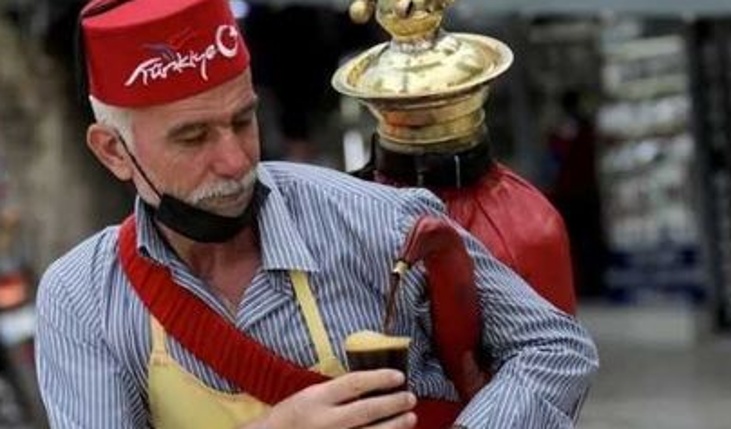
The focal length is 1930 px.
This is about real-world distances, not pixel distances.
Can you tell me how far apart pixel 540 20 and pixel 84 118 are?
12.5ft

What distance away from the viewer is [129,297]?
2386 millimetres

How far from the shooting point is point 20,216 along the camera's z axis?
11704mm

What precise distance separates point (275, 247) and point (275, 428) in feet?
1.17

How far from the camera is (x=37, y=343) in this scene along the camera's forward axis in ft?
8.10

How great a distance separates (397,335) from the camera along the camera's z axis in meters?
2.34

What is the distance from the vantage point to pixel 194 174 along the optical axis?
232cm

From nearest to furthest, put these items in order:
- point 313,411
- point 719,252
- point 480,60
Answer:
point 313,411 < point 480,60 < point 719,252

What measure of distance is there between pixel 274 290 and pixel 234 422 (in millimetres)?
168

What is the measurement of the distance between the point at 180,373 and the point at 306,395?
0.33 metres

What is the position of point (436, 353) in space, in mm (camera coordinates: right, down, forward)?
(90, 175, 2431)

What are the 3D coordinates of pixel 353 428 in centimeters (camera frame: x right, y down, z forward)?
(-1, 22, 203)

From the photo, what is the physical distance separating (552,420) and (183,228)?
0.50 metres

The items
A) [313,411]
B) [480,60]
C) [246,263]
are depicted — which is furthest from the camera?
[480,60]

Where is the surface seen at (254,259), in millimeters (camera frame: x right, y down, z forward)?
(-139, 57, 2416)

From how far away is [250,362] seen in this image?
2305 millimetres

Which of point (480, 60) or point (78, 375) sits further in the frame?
point (480, 60)

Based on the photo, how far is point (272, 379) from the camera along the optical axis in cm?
230

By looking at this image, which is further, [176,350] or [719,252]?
[719,252]

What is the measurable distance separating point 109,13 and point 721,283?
10840 millimetres

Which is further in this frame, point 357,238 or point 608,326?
point 608,326

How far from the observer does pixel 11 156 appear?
11638 mm

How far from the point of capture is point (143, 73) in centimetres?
228
